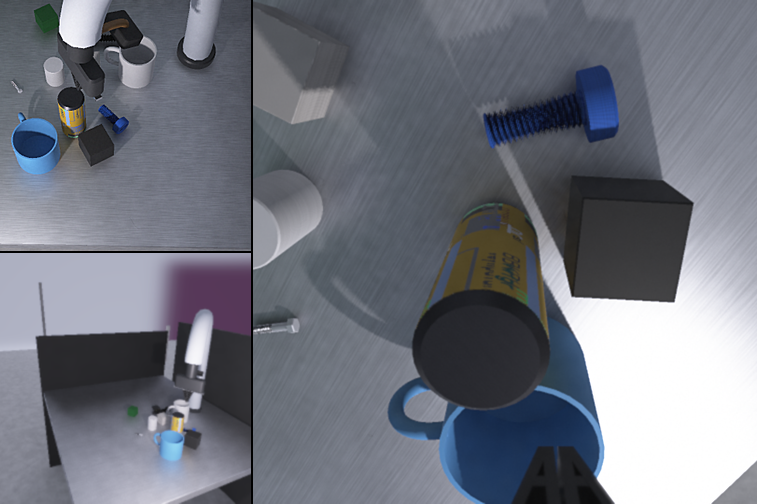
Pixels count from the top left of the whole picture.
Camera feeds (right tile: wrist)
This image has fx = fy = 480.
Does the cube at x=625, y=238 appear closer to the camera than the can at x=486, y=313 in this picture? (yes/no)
No.
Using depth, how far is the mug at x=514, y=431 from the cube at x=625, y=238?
Just about 17.4 cm.
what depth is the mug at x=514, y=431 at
That's 33.8 cm.
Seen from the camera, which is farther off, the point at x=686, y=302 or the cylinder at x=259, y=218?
It would be the point at x=686, y=302.
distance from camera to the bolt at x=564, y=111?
24.9 cm, roughly.
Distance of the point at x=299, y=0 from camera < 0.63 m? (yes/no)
Yes.
